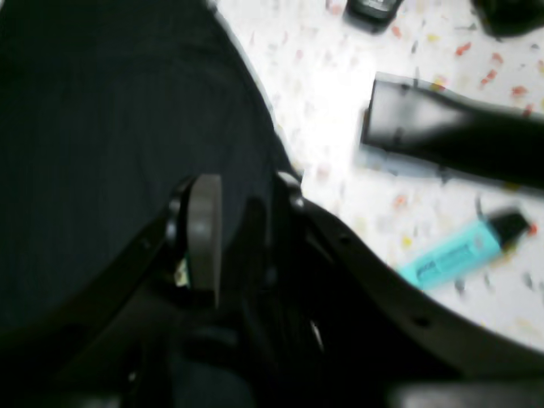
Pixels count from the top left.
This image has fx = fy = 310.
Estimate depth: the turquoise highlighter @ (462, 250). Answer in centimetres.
23.6
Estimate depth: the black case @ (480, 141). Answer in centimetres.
24.4
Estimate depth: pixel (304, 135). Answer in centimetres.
26.1
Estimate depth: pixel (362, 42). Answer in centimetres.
29.1
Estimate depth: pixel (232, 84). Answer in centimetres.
23.6
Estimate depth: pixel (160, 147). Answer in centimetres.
21.8
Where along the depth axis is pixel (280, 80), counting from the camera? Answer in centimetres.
27.5
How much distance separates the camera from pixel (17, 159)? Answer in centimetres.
20.6
